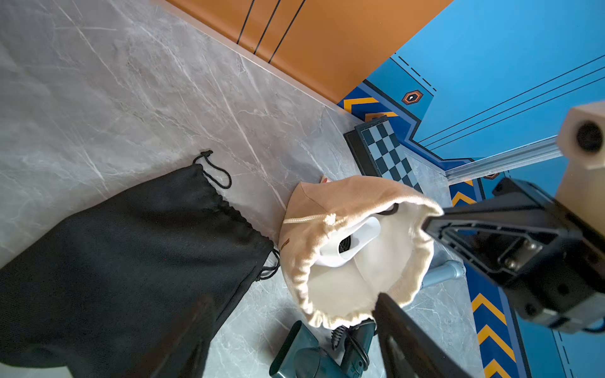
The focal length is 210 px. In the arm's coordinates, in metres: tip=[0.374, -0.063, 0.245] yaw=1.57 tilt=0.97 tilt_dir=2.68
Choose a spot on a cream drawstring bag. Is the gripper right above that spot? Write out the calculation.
Cream drawstring bag: pixel (398, 252)
Going straight down, the gripper lands at: (203, 285)
Gap right in the picture ≈ 0.172 m
Gap up in the picture ≈ 0.032 m
Picture right, in the arm's axes = (cos(yaw), sin(yaw)) = (cos(1.57), sin(1.57)) = (0.001, 1.000)
Picture up, in the arm's axes = (-sin(yaw), cos(yaw)) = (-1.000, 0.001)
Move = gap right · picture right + gap up · picture up = 0.172 · (0.001, 1.000) + 0.032 · (-1.000, 0.001) = (-0.032, 0.172) m
Target = tip + move = (0.374, -0.063) + (-0.032, 0.172) = (0.342, 0.109) m
Distance to move = √((-0.032)² + 0.172²) = 0.175 m
Lined up (within 0.02 m)? 0.175 ≥ 0.02, so no
